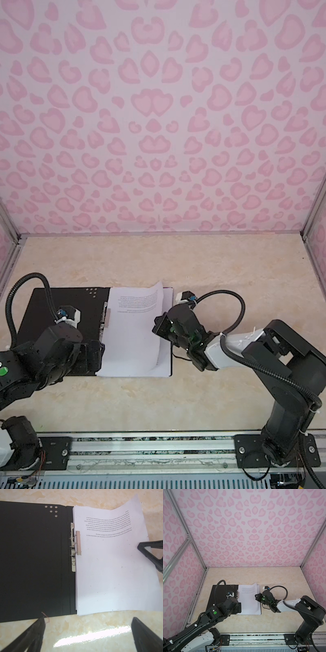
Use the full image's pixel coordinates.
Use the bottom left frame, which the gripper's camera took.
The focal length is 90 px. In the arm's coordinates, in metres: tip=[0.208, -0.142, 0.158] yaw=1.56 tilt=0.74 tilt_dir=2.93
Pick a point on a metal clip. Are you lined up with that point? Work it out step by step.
Metal clip: at (78, 543)
Where the gripper would land, going straight down: (76, 607)
Offset right in the picture ≈ 0.000 m
Offset up in the picture ≈ 0.162 m
Picture right, in the arm's axes = (cos(yaw), sin(yaw)) = (cos(1.56), sin(1.56)) = (0.011, 1.000)
Picture up, in the arm's axes = (-sin(yaw), cos(yaw)) = (-1.000, 0.011)
Move = offset right × picture right + offset up × picture up = 0.000 × (0.011, 1.000) + 0.162 × (-1.000, 0.011) = (-0.162, 0.002) m
Target = tip + move = (0.208, -0.142) + (-0.162, 0.002) = (0.046, -0.140) m
Length of the move = √((-0.162)² + 0.002²) = 0.162 m
Lined up (within 0.02 m)? 0.162 ≥ 0.02, so no
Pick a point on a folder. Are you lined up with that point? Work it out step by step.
Folder: at (16, 559)
Where the gripper would land, going straight down: (76, 607)
Offset right in the picture ≈ -0.157 m
Offset up in the picture ≈ 0.112 m
Picture right, in the arm's axes = (cos(yaw), sin(yaw)) = (cos(1.56), sin(1.56)) = (0.011, 1.000)
Picture up, in the arm's axes = (-sin(yaw), cos(yaw)) = (-1.000, 0.011)
Move = offset right × picture right + offset up × picture up = -0.157 × (0.011, 1.000) + 0.112 × (-1.000, 0.011) = (-0.114, -0.156) m
Target = tip + move = (0.208, -0.142) + (-0.114, -0.156) = (0.094, -0.298) m
Length of the move = √((-0.114)² + (-0.156)²) = 0.193 m
Lined up (within 0.02 m)? 0.193 ≥ 0.02, so no
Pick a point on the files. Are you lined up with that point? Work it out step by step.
Files: at (108, 573)
Where the gripper would land, going straight down: (76, 607)
Offset right in the picture ≈ 0.090 m
Offset up in the picture ≈ 0.086 m
Picture right, in the arm's axes = (cos(yaw), sin(yaw)) = (cos(1.56), sin(1.56)) = (0.011, 1.000)
Picture up, in the arm's axes = (-sin(yaw), cos(yaw)) = (-1.000, 0.011)
Move = offset right × picture right + offset up × picture up = 0.090 × (0.011, 1.000) + 0.086 × (-1.000, 0.011) = (-0.085, 0.091) m
Target = tip + move = (0.208, -0.142) + (-0.085, 0.091) = (0.123, -0.051) m
Length of the move = √((-0.085)² + 0.091²) = 0.125 m
Lined up (within 0.02 m)? 0.125 ≥ 0.02, so no
